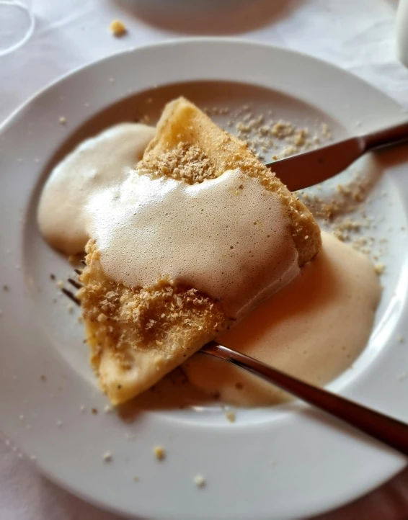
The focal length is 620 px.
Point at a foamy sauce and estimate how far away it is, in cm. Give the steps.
Location: (196, 236)
Edges: (89, 219), (297, 253)
Apparent span = √((297 - 89)² + (253 - 219)²) = 211 px
Actual span ≈ 10.6 cm
Distance from the camera = focal length · actual span / apparent span = 620 · 10.6 / 211 = 31.1 cm
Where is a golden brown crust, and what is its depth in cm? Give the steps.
Location: (166, 305)
Edges: (112, 402), (229, 135)
Apparent span = √((229 - 112)² + (402 - 135)²) = 292 px
Actual span ≈ 14.4 cm
Distance from the camera = focal length · actual span / apparent span = 620 · 14.4 / 292 = 30.6 cm
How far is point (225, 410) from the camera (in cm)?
30.0
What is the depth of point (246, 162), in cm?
32.1
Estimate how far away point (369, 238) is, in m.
0.339
